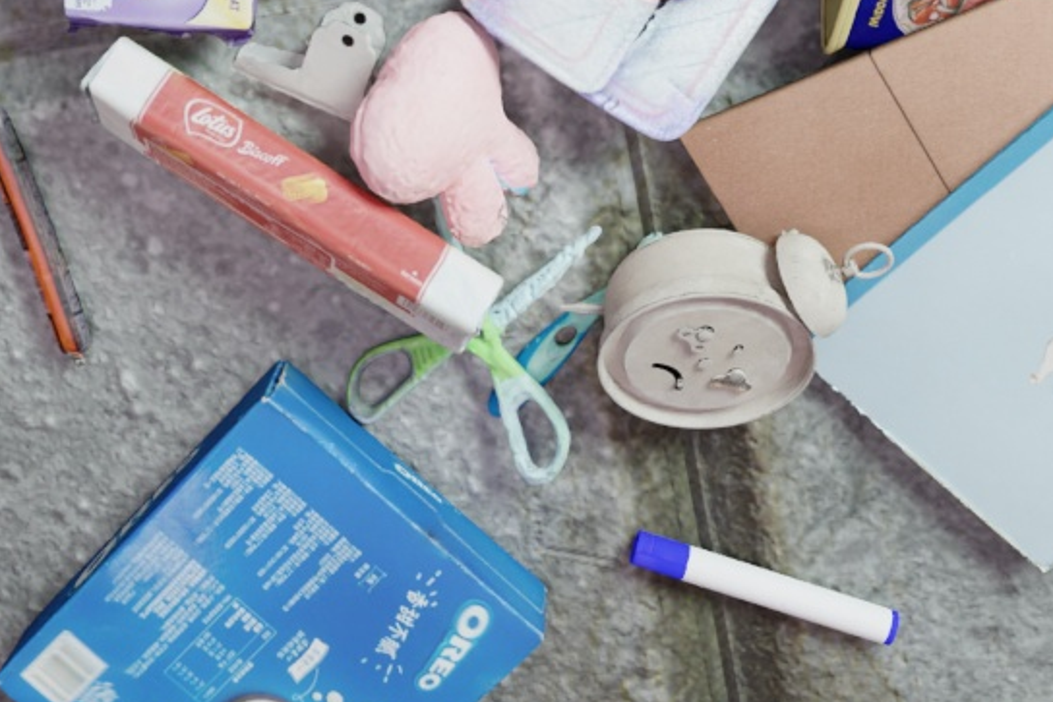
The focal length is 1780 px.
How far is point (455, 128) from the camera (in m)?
0.833
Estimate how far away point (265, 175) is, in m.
0.851
